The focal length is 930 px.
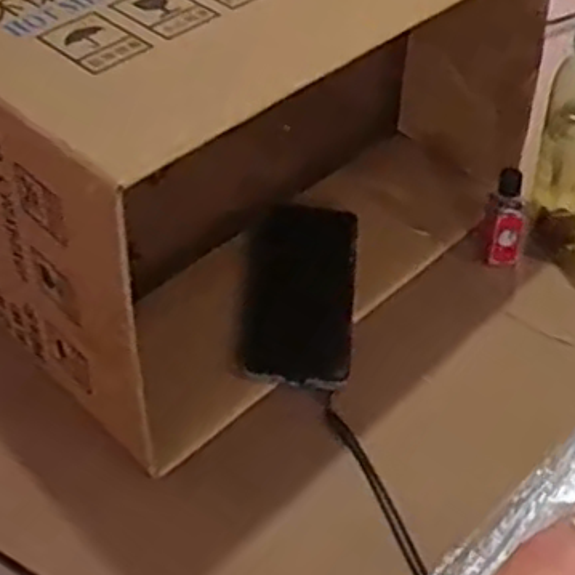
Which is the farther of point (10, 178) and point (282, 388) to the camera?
point (282, 388)

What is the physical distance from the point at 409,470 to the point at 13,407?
0.269m

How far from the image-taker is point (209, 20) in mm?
562

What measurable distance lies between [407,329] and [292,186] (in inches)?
6.26

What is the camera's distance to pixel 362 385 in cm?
67.2

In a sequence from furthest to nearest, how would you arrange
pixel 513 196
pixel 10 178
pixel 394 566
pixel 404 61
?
pixel 404 61, pixel 513 196, pixel 394 566, pixel 10 178

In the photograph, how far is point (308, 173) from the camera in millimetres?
781

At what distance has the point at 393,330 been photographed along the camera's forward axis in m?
0.703

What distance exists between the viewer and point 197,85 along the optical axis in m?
0.576

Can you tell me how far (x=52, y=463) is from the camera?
639 millimetres

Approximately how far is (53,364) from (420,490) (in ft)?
0.857

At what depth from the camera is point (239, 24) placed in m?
0.573

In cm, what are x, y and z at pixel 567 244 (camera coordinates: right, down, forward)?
(22.9, -3.6, 75.2)

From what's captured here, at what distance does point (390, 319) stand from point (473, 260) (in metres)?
0.093

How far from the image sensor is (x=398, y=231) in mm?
758

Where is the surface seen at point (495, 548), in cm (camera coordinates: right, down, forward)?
(12.3, 15.2, 56.7)

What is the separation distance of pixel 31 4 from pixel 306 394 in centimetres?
32.0

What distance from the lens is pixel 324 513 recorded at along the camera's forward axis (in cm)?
62.5

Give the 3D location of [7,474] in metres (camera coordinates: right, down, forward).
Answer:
(-0.177, 0.117, 0.619)

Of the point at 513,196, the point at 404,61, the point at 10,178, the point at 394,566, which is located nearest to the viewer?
the point at 10,178

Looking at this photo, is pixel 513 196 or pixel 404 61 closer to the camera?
pixel 513 196

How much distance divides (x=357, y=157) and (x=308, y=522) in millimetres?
333
